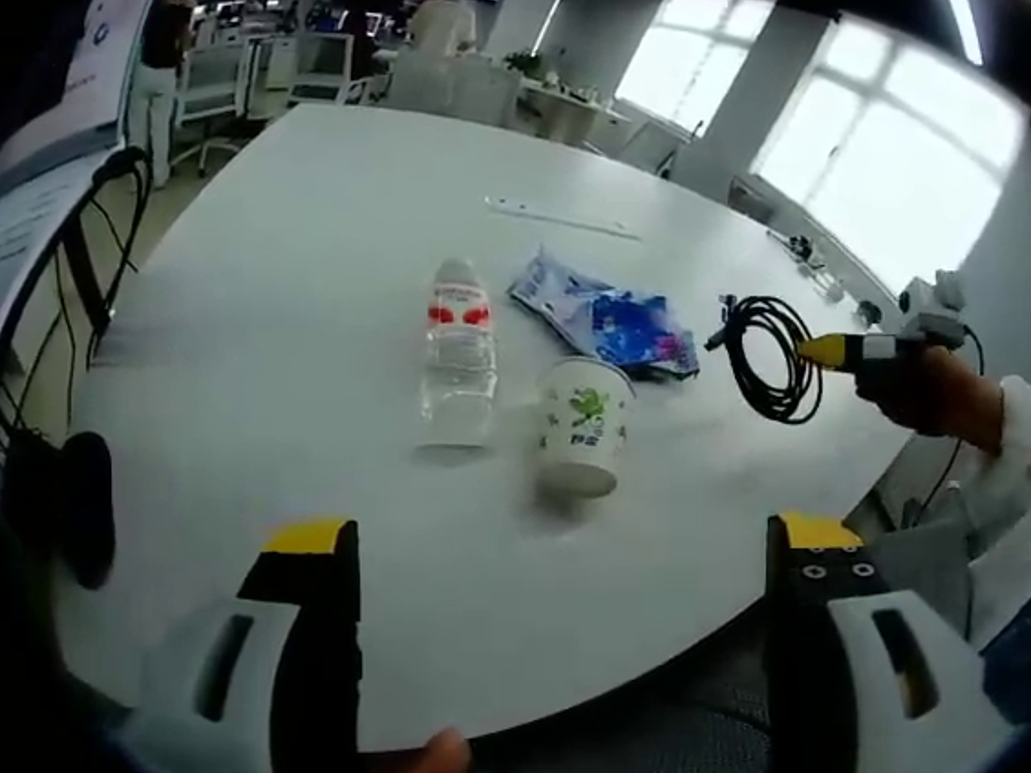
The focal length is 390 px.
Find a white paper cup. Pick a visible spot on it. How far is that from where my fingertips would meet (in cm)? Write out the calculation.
Where the fingertips would meet: pixel (555, 503), depth ~ 12.4 cm
White paper cup: pixel (591, 395), depth ~ 25.2 cm
Ahead = object depth - fingertip depth = 25.2 - 12.4 = 12.8 cm
Right of the fingertips ~ 2.1 cm
Down from the fingertips ~ -2.4 cm
Distance = sqrt(ahead**2 + right**2 + down**2) = sqrt(12.8**2 + 2.1**2 + (-2.4)**2) = 13.2 cm
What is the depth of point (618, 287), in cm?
50.3
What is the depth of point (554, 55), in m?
4.765
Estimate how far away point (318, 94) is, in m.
1.661
